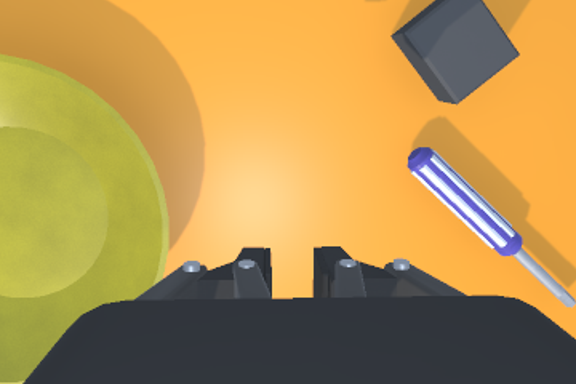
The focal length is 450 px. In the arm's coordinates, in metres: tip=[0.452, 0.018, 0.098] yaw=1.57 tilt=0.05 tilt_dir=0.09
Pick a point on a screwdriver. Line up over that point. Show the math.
Screwdriver: pixel (477, 215)
Spot straight below the gripper: (280, 204)
Gap right in the image ≈ 0.096 m
Gap up in the image ≈ -0.002 m
Image right, in the arm's axes = (cos(yaw), sin(yaw)) = (cos(1.57), sin(1.57)) = (0.001, 1.000)
Image up, in the arm's axes = (-sin(yaw), cos(yaw)) = (-1.000, 0.001)
Move = gap right × image right + gap up × image up = 0.096 × (0.001, 1.000) + (-0.002) × (-1.000, 0.001) = (0.002, 0.096) m
New position = tip + move = (0.452, 0.018) + (0.002, 0.096) = (0.454, 0.114) m
Distance to move = √(0.002² + 0.096²) = 0.096 m
Lined up already (within 0.02 m)? 0.096 ≥ 0.02, so no
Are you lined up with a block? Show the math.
Block: pixel (455, 44)
Spot straight below the gripper: (280, 204)
Gap right in the image ≈ 0.076 m
Gap up in the image ≈ 0.079 m
Image right, in the arm's axes = (cos(yaw), sin(yaw)) = (cos(1.57), sin(1.57)) = (0.001, 1.000)
Image up, in the arm's axes = (-sin(yaw), cos(yaw)) = (-1.000, 0.001)
Move = gap right × image right + gap up × image up = 0.076 × (0.001, 1.000) + 0.079 × (-1.000, 0.001) = (-0.079, 0.076) m
New position = tip + move = (0.452, 0.018) + (-0.079, 0.076) = (0.373, 0.094) m
Distance to move = √((-0.079)² + 0.076²) = 0.110 m
Lined up (within 0.02 m)? 0.110 ≥ 0.02, so no
